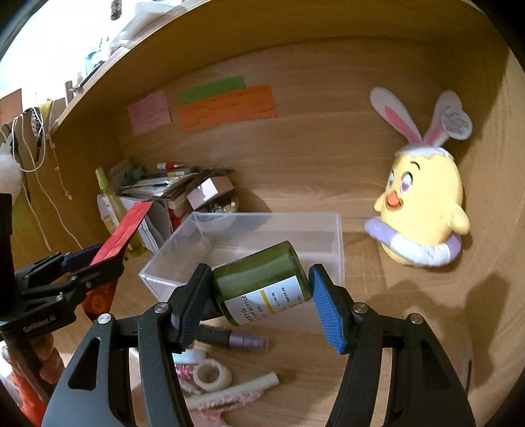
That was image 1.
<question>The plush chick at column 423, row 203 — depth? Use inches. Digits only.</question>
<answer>7.4</answer>
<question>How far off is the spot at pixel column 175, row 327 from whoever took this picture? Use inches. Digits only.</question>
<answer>2.5</answer>
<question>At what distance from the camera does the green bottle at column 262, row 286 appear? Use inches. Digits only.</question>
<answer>4.0</answer>
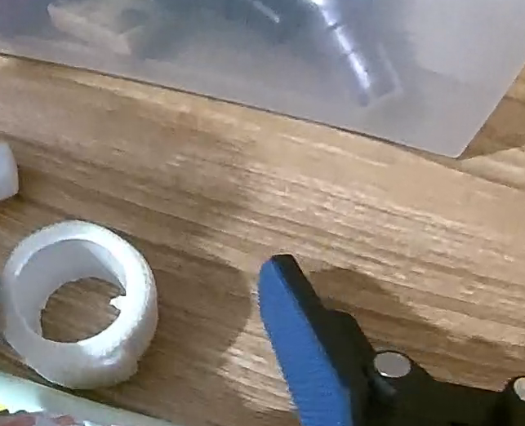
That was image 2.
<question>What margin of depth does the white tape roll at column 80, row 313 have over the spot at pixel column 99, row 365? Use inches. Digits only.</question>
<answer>0.9</answer>
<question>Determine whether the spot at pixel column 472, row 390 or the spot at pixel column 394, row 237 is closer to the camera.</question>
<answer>spot at pixel column 472, row 390</answer>
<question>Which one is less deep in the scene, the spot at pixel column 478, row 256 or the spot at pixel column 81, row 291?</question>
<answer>spot at pixel column 81, row 291</answer>
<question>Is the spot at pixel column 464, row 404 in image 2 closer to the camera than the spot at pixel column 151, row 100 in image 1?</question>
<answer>Yes</answer>
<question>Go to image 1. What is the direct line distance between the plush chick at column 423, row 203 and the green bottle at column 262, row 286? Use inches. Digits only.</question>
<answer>8.8</answer>
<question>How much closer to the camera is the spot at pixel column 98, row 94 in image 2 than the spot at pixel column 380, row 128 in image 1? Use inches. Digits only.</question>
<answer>4.4</answer>
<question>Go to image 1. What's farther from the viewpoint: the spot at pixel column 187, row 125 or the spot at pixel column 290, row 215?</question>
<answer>spot at pixel column 187, row 125</answer>
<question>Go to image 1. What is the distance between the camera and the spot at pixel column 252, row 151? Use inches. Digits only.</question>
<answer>15.1</answer>
